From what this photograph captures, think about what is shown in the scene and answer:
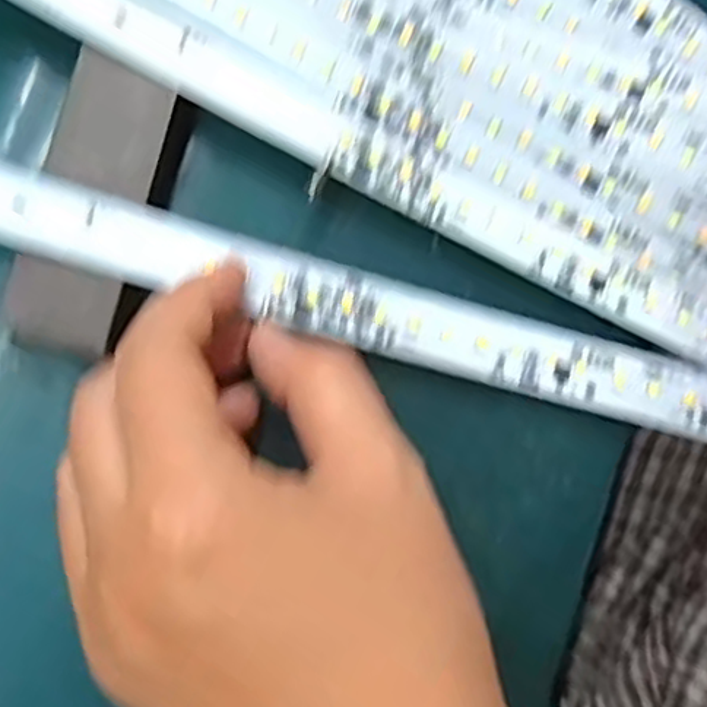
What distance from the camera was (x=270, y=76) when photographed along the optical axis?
0.254 metres

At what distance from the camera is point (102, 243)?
0.769 ft

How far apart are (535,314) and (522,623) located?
0.084 meters

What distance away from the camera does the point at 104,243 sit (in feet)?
0.770

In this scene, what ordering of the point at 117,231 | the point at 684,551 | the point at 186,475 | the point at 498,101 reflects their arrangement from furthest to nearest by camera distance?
the point at 684,551
the point at 498,101
the point at 117,231
the point at 186,475

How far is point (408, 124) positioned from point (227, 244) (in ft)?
0.217

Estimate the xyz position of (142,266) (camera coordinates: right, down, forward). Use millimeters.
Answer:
(-58, -24, 238)

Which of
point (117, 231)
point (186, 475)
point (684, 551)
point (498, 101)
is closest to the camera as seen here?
point (186, 475)

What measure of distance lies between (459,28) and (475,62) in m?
0.011

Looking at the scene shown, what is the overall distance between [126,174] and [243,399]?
2.97 inches

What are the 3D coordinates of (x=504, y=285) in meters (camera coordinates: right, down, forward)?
(0.043, -0.020, 0.265)

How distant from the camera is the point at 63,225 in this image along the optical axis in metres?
0.231

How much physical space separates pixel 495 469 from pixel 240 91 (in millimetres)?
133

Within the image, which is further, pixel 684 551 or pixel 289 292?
pixel 684 551

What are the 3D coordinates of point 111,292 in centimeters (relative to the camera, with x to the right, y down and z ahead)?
(-6.7, -1.7, 23.8)

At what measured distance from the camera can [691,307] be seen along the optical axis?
0.896 feet

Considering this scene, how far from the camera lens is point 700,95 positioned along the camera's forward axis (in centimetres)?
27.5

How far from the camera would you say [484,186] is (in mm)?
264

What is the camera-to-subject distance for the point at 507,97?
0.263 m

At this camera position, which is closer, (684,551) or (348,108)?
(348,108)

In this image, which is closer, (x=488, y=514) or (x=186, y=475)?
(x=186, y=475)

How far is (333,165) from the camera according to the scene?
0.256 meters
